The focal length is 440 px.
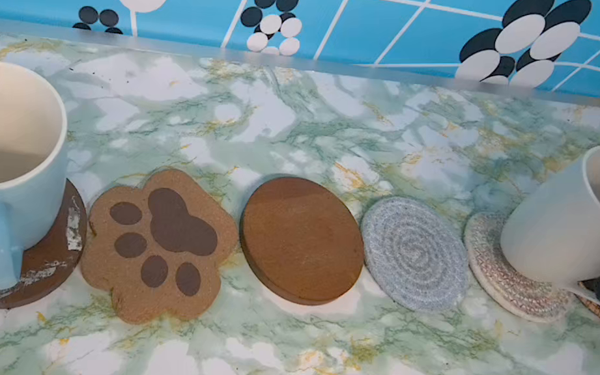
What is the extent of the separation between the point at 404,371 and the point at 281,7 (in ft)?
1.192

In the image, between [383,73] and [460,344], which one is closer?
[460,344]

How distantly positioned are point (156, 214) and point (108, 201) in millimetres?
41

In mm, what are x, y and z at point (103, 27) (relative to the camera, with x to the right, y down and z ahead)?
(-220, -170, 454)

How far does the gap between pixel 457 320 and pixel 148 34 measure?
16.21 inches

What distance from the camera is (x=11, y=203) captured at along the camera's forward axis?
8.12 inches

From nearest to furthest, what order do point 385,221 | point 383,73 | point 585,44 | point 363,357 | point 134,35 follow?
1. point 363,357
2. point 385,221
3. point 134,35
4. point 383,73
5. point 585,44

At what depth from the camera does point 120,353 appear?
11.38 inches

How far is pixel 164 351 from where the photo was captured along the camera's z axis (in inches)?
11.94

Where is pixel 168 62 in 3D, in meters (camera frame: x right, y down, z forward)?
(-0.140, -0.126, 0.445)

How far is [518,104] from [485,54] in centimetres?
7.4

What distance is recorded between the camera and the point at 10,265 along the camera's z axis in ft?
0.638

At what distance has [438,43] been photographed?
2.026 ft

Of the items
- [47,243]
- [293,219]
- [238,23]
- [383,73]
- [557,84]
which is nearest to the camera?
[47,243]

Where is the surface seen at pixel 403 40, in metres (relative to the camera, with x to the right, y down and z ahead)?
(0.119, -0.172, 0.595)

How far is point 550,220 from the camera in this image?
0.416 meters

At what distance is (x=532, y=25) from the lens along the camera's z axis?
0.633m

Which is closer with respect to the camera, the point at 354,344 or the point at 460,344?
the point at 354,344

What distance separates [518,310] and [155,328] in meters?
0.325

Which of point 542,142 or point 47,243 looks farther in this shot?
point 542,142

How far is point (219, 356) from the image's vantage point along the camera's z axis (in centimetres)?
31.9

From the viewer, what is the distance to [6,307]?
26.5 centimetres

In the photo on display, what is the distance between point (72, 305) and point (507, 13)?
0.583 meters
